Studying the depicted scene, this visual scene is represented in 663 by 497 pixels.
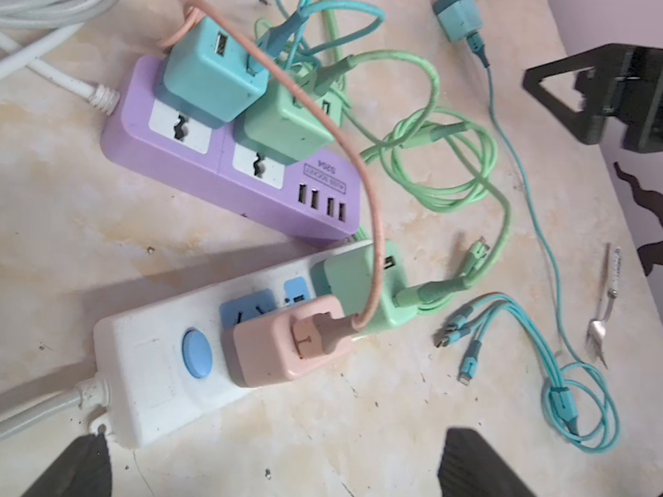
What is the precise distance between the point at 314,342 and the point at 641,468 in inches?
19.25

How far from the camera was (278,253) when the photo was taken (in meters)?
0.307

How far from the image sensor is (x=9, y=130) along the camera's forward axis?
0.703 ft

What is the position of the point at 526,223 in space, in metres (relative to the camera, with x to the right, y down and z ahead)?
(0.195, -0.028, 0.531)

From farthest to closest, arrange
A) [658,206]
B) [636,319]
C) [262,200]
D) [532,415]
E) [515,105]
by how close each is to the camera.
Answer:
[658,206]
[636,319]
[515,105]
[532,415]
[262,200]

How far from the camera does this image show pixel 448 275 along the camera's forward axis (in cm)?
41.8

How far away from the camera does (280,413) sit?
0.931ft

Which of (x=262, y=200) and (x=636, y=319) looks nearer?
(x=262, y=200)

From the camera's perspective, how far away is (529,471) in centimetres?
42.5

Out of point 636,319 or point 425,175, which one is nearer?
point 425,175

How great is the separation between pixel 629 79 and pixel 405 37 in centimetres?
19.4

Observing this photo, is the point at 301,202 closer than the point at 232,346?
No

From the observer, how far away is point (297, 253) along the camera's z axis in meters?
0.317

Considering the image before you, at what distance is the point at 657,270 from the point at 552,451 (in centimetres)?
42.9

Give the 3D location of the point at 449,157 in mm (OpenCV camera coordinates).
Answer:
(107, -82, 466)

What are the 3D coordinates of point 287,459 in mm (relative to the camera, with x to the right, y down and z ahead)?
(-26, 104, 281)

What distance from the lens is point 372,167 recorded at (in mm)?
388

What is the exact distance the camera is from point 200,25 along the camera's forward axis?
209mm

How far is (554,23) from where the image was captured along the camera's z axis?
0.759m

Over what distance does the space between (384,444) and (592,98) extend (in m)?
0.263

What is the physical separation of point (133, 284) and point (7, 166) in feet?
0.261

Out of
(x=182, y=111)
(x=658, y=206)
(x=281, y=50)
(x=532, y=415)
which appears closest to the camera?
(x=281, y=50)

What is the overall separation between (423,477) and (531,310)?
0.208 m
